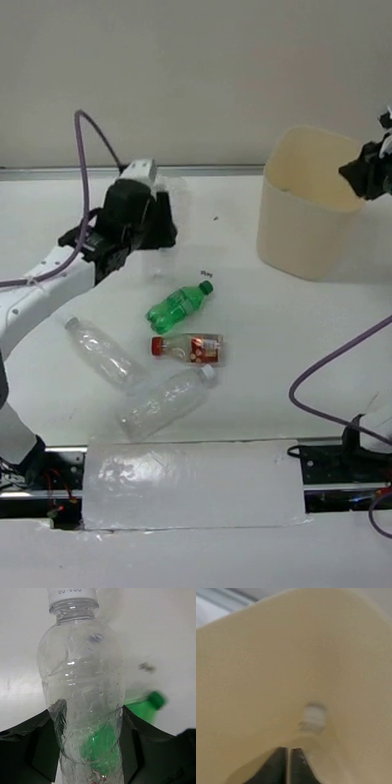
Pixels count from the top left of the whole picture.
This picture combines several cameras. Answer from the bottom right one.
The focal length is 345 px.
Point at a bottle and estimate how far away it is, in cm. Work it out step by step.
Pixel: (312, 717)
Opposite edges: (303, 718), (325, 718)
Apparent size = 325 - 303 = 22 px
Actual size: about 2.8 cm
Depth = focal length * actual size / apparent size = 345 * 2.8 / 22 = 43.9 cm
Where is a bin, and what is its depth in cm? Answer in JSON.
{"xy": [206, 705], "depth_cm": 31.0}
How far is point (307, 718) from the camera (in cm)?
42.3
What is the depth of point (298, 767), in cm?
11.8
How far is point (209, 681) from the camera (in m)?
0.293
